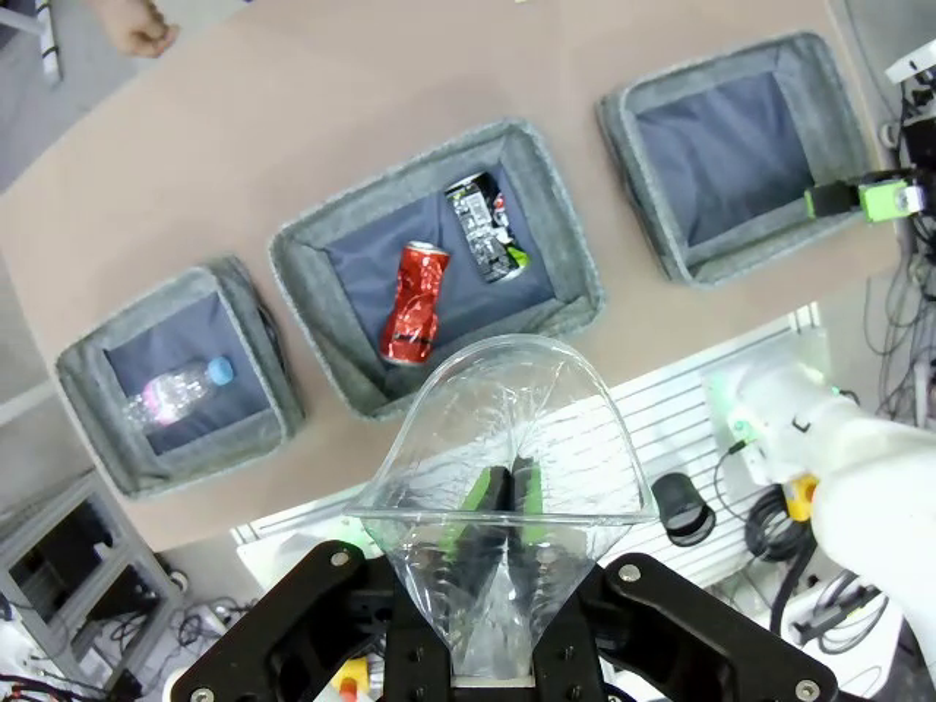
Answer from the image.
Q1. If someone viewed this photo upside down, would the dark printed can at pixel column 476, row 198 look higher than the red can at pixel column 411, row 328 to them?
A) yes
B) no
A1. B

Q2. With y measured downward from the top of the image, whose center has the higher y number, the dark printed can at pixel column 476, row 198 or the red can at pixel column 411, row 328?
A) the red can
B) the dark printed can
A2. A

